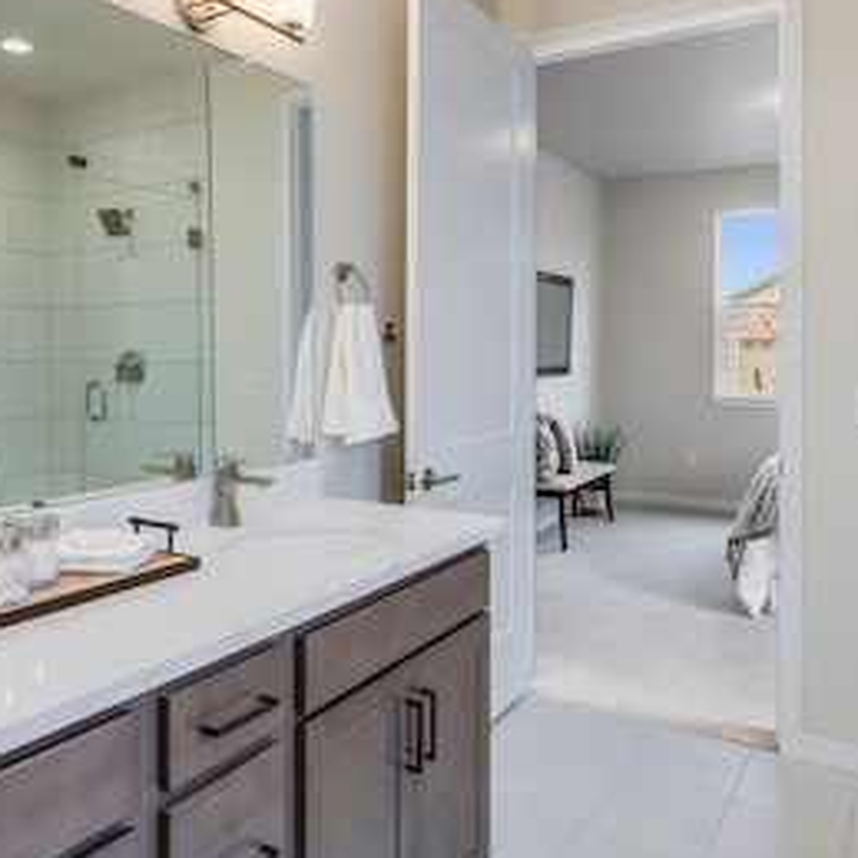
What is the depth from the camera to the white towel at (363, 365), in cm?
228.1
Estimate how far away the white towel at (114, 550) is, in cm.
141.7
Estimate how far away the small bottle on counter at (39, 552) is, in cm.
131.2
